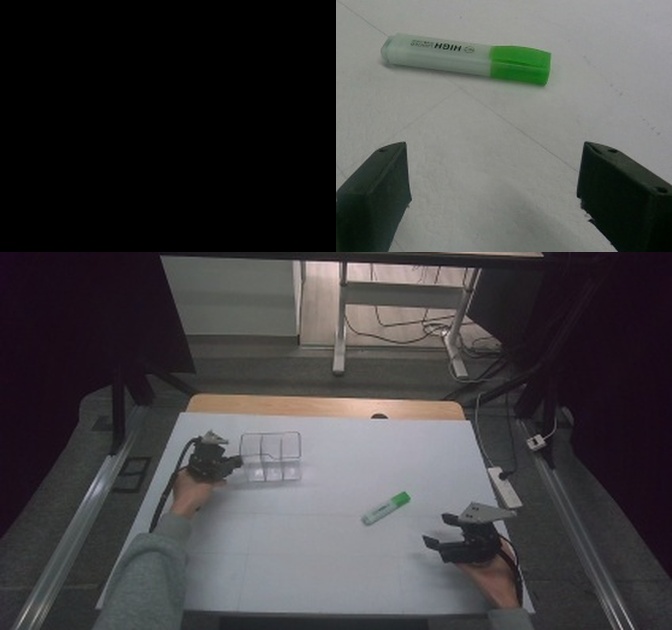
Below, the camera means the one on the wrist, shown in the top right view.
Input: what depth is the highlighter located at 465,57 at
a. 264 millimetres b. 384 millimetres c. 181 millimetres d. 560 millimetres
Output: c
Input: What's the actual width across the highlighter located at 465,57?
Output: 22 millimetres
Input: Okay, and how long is the highlighter located at 465,57?
a. 119 millimetres b. 490 millimetres c. 242 millimetres d. 59 millimetres
Output: a
